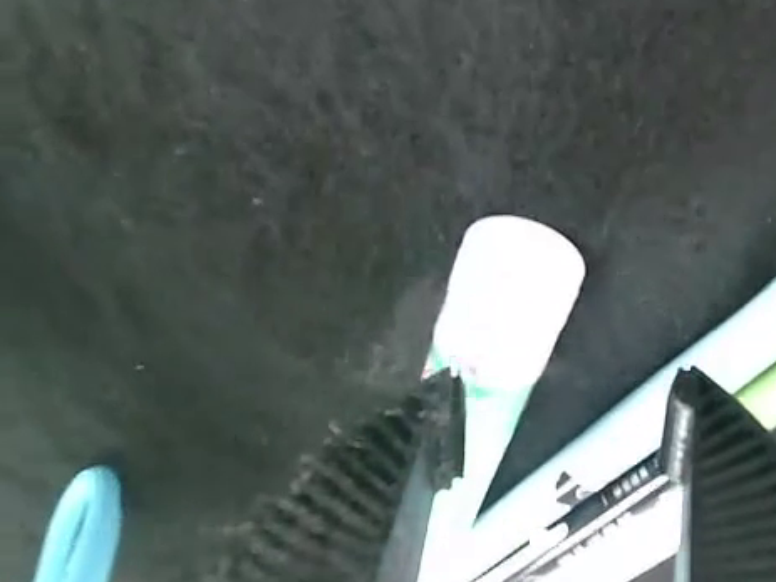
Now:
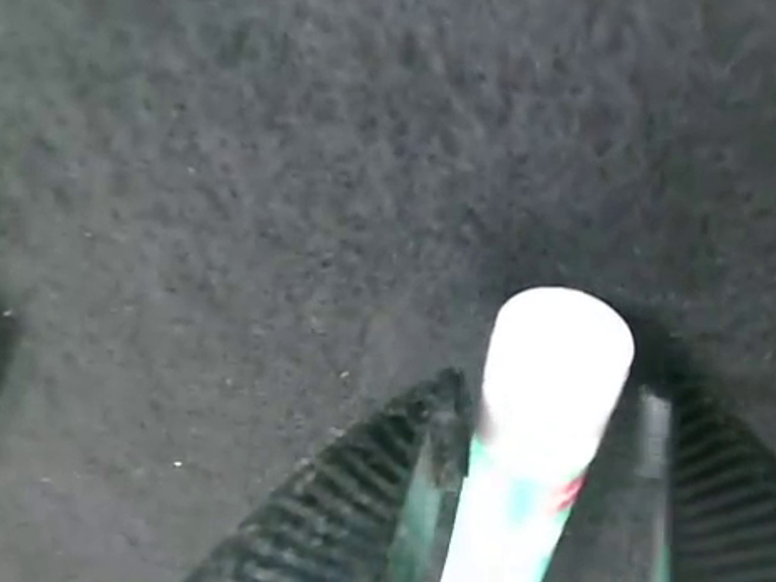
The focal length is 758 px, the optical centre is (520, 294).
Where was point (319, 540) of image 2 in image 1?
moved
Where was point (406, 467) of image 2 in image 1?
on the gripper
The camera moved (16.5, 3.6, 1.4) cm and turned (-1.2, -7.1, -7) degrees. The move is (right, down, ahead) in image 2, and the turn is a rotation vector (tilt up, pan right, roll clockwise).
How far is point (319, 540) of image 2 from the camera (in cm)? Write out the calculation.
Match in image 1: it moved, so can't triangulate
Depth by eye ≈ 9.3 cm
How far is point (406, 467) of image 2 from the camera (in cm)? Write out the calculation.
Match in image 1: it moves with the camera, so can't triangulate
Depth by eye ≈ 10.6 cm
